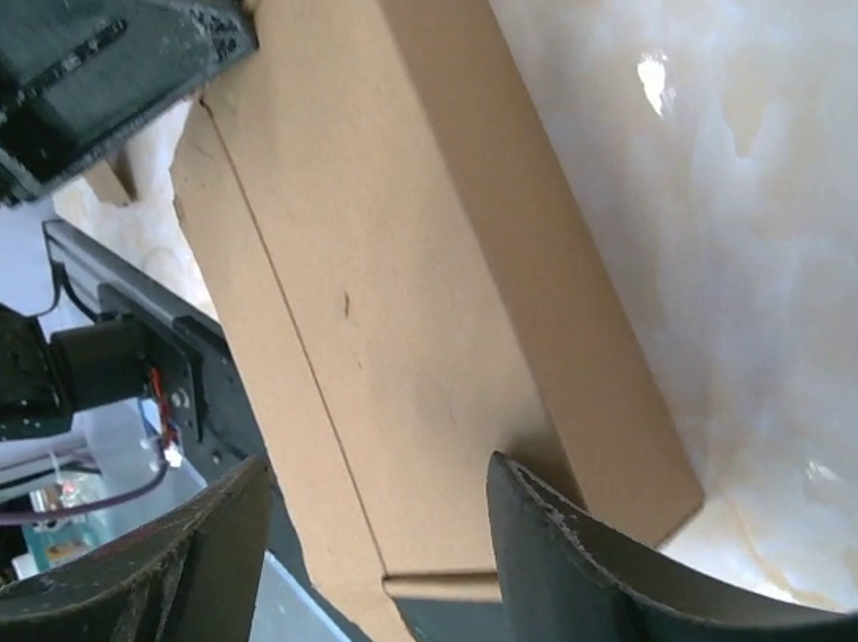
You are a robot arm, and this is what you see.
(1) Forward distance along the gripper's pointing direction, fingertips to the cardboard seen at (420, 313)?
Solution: 32 millimeters
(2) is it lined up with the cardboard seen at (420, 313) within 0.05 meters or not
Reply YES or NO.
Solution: YES
